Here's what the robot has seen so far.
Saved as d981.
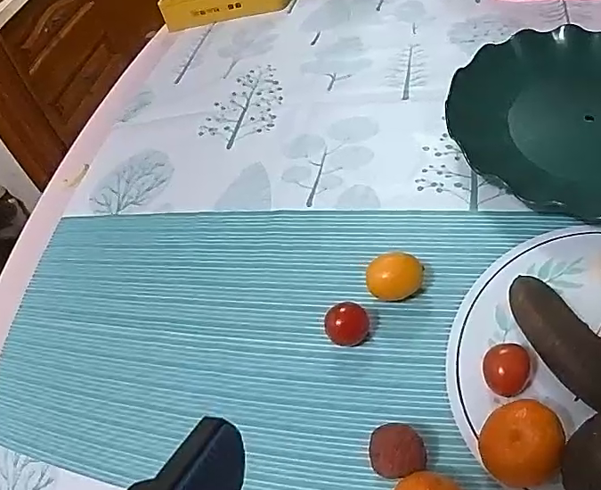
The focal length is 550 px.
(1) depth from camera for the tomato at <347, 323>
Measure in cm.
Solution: 33.1 cm
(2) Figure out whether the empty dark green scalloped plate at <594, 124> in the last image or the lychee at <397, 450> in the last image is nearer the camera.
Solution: the lychee
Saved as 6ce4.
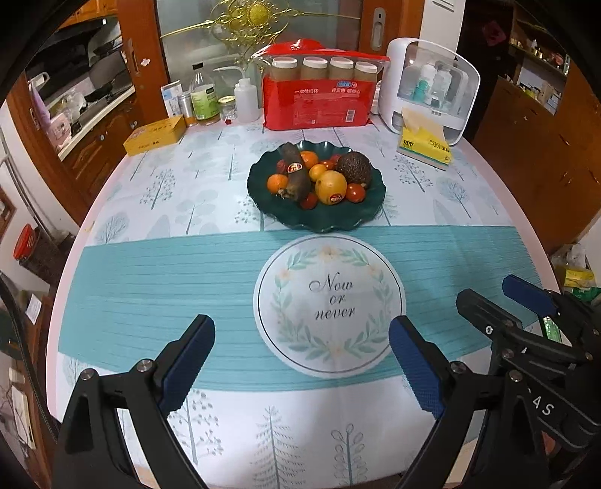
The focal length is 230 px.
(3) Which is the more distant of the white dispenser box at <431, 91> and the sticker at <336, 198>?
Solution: the white dispenser box
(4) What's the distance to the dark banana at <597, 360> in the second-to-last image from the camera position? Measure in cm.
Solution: 25.5 cm
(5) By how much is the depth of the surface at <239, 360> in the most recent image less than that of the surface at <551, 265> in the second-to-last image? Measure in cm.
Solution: 8.4 cm
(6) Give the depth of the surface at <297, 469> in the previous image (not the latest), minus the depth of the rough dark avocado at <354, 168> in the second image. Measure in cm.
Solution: -5.4 cm
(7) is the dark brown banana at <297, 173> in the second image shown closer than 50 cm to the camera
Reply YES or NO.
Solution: YES
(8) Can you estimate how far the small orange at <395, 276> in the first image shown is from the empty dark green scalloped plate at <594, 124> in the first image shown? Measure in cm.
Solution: 21.9 cm
